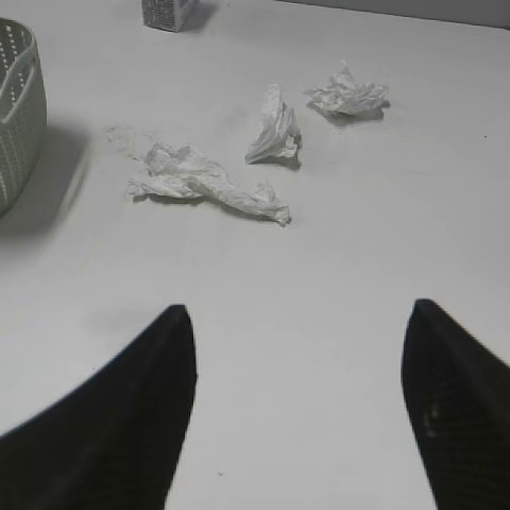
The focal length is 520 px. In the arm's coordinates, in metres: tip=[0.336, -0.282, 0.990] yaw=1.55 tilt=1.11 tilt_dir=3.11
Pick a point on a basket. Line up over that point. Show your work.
Basket: at (4, 84)
Where the gripper would land: below the picture
Error right in the picture ≈ -0.190 m
Error up in the picture ≈ 0.246 m
Picture right, in the arm's axes = (cos(yaw), sin(yaw)) = (cos(1.55), sin(1.55)) = (0.021, 1.000)
Picture up, in the arm's axes = (-sin(yaw), cos(yaw)) = (-1.000, 0.021)
Move = error right × picture right + error up × picture up = -0.190 × (0.021, 1.000) + 0.246 × (-1.000, 0.021) = (-0.250, -0.185) m
Goal = tip + move = (0.336, -0.282) + (-0.250, -0.185) = (0.086, -0.467) m
Distance to move = √((-0.250)² + (-0.185)²) = 0.311 m
Lined up already (within 0.02 m)? 0.311 ≥ 0.02, so no
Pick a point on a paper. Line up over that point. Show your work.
Paper: at (278, 137)
Where the gripper would land: below the picture
Error right in the picture ≈ -0.009 m
Error up in the picture ≈ 0.293 m
Picture right, in the arm's axes = (cos(yaw), sin(yaw)) = (cos(1.55), sin(1.55)) = (0.021, 1.000)
Picture up, in the arm's axes = (-sin(yaw), cos(yaw)) = (-1.000, 0.021)
Move = error right × picture right + error up × picture up = -0.009 × (0.021, 1.000) + 0.293 × (-1.000, 0.021) = (-0.293, -0.003) m
Goal = tip + move = (0.336, -0.282) + (-0.293, -0.003) = (0.043, -0.285) m
Distance to move = √((-0.293)² + (-0.003)²) = 0.293 m
Lined up already (within 0.02 m)? 0.293 ≥ 0.02, so no
